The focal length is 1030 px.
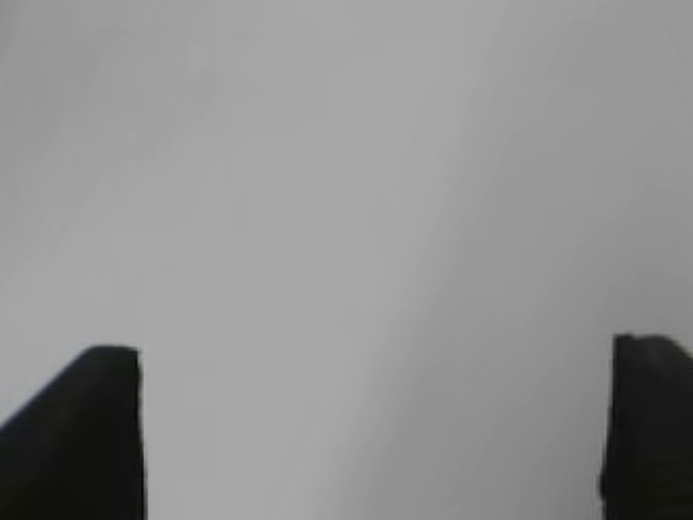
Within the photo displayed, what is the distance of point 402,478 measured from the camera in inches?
15.29

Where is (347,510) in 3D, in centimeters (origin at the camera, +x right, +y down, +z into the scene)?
(0.1, 9.1, 38.5)

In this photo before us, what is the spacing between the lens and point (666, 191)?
42.4 cm

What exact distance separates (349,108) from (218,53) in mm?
63

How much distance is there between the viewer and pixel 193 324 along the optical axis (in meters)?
0.410

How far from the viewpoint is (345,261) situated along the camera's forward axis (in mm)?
417

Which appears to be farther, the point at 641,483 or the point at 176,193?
the point at 176,193

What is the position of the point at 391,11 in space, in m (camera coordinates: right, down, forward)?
(0.020, -0.111, 0.458)

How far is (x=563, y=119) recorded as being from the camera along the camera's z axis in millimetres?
437

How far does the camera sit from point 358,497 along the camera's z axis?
386 millimetres

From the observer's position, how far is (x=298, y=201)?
1.400ft

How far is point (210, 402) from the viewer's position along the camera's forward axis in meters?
0.399

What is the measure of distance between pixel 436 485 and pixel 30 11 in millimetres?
269

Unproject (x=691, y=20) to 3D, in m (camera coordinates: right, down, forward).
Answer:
(0.154, -0.107, 0.453)

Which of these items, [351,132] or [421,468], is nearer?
[421,468]

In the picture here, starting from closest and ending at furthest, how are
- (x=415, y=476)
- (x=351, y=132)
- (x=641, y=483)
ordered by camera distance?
(x=641, y=483) < (x=415, y=476) < (x=351, y=132)

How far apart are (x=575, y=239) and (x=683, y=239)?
0.144ft

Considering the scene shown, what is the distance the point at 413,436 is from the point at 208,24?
0.661ft

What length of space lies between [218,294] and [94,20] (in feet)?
0.465

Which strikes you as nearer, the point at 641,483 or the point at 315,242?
the point at 641,483

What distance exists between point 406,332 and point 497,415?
4.7cm

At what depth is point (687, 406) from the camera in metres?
0.098

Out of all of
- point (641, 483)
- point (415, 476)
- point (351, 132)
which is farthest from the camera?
point (351, 132)
